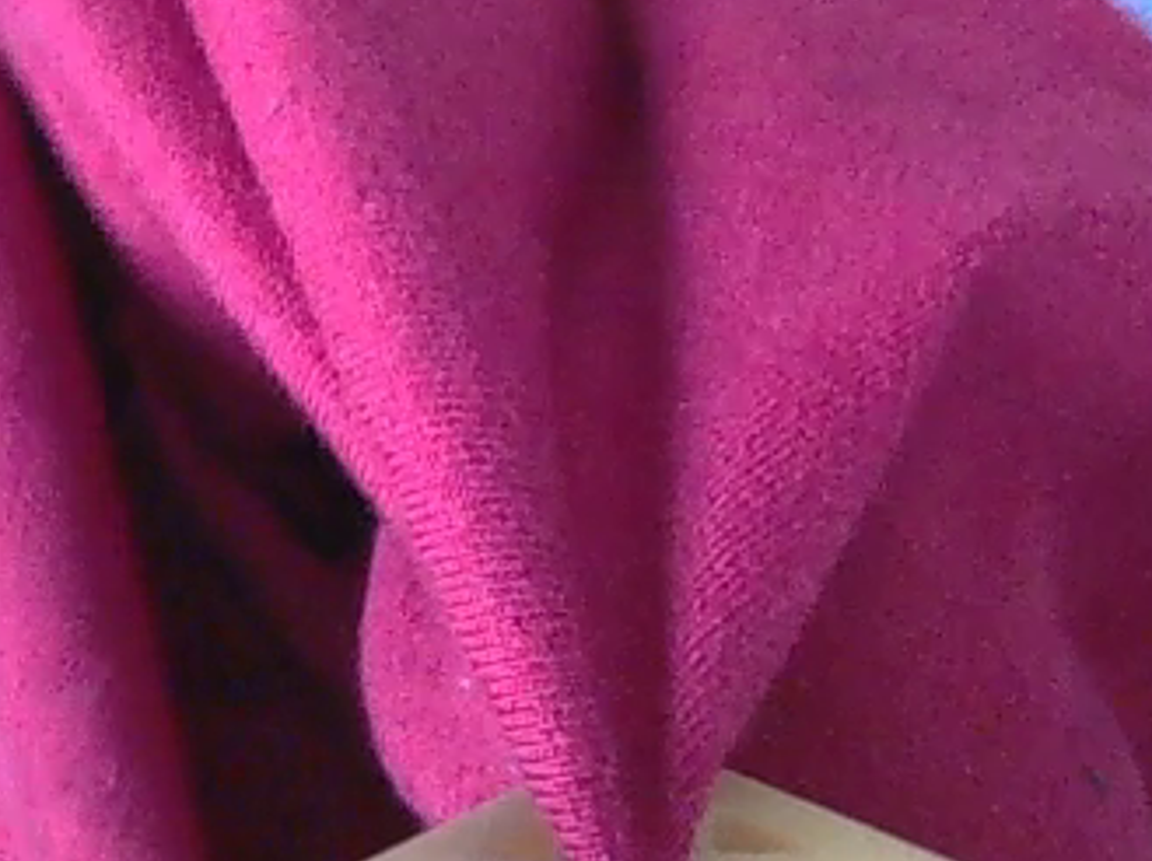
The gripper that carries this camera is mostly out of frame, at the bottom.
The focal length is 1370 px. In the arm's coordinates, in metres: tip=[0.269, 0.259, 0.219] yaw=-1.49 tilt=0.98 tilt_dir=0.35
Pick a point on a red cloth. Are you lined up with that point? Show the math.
Red cloth: at (845, 386)
Spot straight below the gripper: (636, 834)
Gap right in the image ≈ 0.020 m
Gap up in the image ≈ 0.023 m
Image right, in the arm's axes = (cos(yaw), sin(yaw)) = (cos(-1.49), sin(-1.49)) = (0.081, -0.997)
Image up, in the arm's axes = (-sin(yaw), cos(yaw)) = (0.997, 0.081)
Move = gap right * image right + gap up * image up = 0.020 * (0.081, -0.997) + 0.023 * (0.997, 0.081) = (0.025, -0.018) m
Goal = tip + move = (0.269, 0.259) + (0.025, -0.018) = (0.294, 0.241) m
Distance to move = sqrt(0.025^2 + (-0.018)^2) = 0.031 m
Lined up (within 0.02 m)? 0.031 >= 0.02, so no
